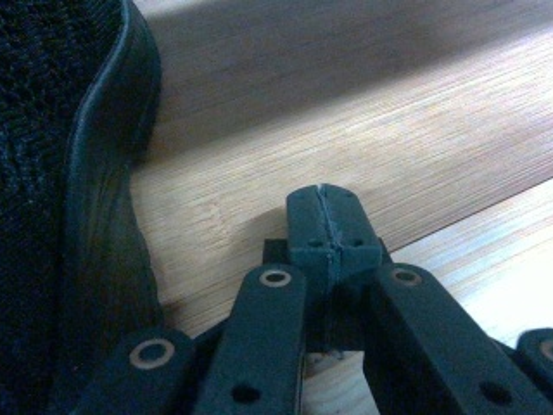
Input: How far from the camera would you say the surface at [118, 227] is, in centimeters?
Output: about 9.1 centimeters
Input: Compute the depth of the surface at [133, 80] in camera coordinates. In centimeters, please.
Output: about 13.4 centimeters
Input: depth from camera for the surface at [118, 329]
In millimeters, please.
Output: about 77 millimeters
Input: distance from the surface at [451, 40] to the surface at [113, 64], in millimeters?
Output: about 134 millimeters
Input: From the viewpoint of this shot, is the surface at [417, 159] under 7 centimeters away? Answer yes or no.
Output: no
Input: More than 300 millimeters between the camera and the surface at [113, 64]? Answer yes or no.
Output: no
